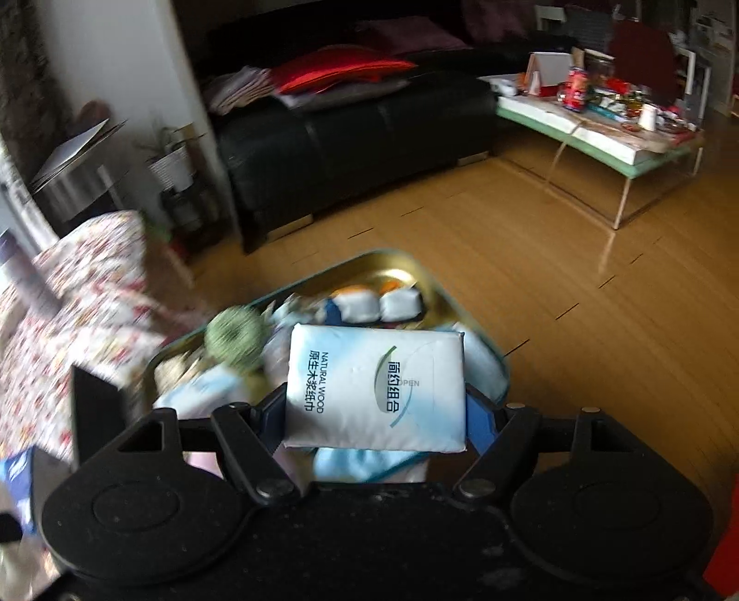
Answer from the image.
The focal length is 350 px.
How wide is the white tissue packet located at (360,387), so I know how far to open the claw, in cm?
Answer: 4.6 cm.
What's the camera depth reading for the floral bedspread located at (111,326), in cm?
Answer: 33.8 cm.
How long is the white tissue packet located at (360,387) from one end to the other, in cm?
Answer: 6.7 cm.
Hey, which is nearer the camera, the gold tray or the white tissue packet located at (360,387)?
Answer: The white tissue packet.
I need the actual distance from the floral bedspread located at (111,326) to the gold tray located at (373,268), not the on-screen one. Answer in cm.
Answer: 33.5 cm.
